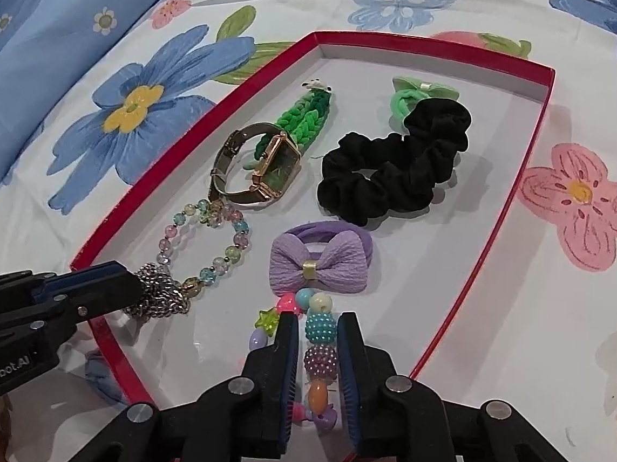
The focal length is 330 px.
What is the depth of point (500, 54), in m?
0.173
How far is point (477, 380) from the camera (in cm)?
11.1
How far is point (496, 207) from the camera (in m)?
0.147
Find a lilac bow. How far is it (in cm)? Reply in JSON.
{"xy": [339, 268], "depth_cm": 14.5}
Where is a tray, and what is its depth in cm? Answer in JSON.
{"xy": [429, 256], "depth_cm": 14.7}
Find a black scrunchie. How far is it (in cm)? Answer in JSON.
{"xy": [408, 166], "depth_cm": 16.2}
